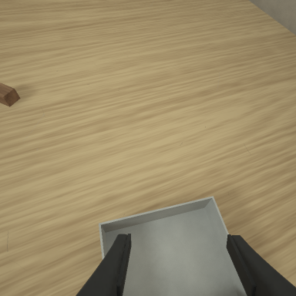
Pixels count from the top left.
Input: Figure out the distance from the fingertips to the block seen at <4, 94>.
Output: Estimated at 39.7 centimeters.
